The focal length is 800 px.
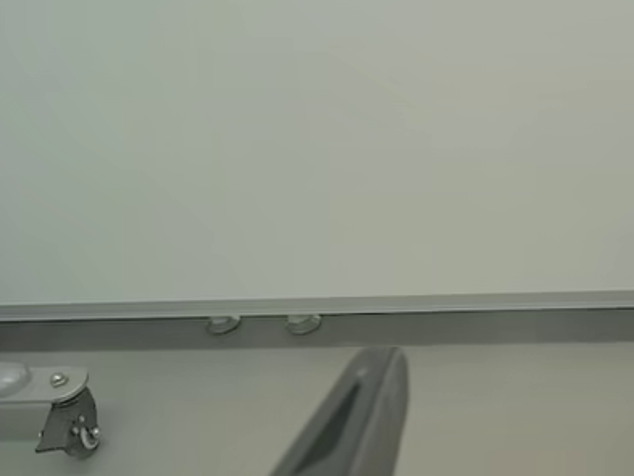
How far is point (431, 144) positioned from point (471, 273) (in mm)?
138

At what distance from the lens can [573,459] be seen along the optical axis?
0.677 m

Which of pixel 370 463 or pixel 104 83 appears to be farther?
pixel 104 83

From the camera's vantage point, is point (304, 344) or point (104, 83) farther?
point (304, 344)

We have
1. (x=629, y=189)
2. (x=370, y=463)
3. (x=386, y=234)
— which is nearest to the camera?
(x=370, y=463)

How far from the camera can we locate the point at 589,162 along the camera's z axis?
2.260 ft

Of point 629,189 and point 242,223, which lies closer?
point 629,189

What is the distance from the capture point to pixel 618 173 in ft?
2.250

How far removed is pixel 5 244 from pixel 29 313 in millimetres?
91

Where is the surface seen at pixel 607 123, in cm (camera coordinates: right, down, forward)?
(24.9, -10.5, 66.9)

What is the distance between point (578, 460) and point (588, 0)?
15.57 inches

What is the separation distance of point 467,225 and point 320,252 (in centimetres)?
15.3

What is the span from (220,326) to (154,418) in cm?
15.6

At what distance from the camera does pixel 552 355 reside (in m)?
0.810

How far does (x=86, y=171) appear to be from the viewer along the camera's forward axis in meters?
0.853

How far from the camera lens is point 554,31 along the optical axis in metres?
0.649

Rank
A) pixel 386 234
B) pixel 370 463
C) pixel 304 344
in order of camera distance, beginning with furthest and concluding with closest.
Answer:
pixel 304 344 → pixel 386 234 → pixel 370 463

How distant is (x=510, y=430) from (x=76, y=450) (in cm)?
42.7

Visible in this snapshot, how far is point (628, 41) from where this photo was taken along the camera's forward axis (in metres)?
0.633

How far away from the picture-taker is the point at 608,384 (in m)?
0.748

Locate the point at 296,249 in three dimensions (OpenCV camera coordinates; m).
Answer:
(-0.018, 0.011, 0.826)

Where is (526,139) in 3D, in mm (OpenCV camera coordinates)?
(184, -91, 699)

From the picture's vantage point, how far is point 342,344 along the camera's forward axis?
2.988ft
